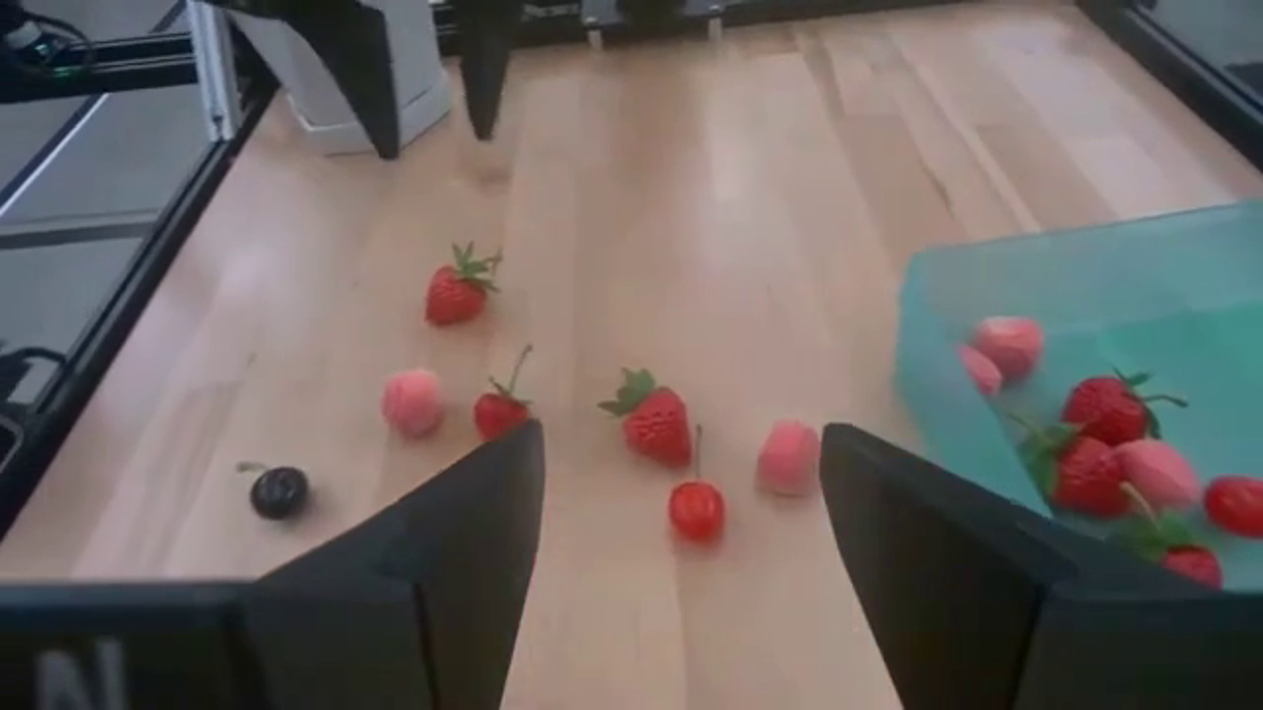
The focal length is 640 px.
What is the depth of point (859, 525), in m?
0.092
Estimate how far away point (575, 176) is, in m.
0.461
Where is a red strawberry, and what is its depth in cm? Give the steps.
Pixel: (658, 421)
Edge pixels: (618, 393), (691, 450)
Apparent size = √((691 - 618)² + (450 - 393)²) = 93 px
True size ≈ 4.4 cm
Depth = focal length · true size / apparent size = 640 · 4.4 / 93 = 30.3 cm
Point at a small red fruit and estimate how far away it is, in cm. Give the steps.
Pixel: (693, 509)
Edge pixels: (669, 519), (719, 490)
Apparent size = √((719 - 669)² + (519 - 490)²) = 58 px
True size ≈ 2.5 cm
Depth = focal length · true size / apparent size = 640 · 2.5 / 58 = 27.6 cm
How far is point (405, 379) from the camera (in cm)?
32.0
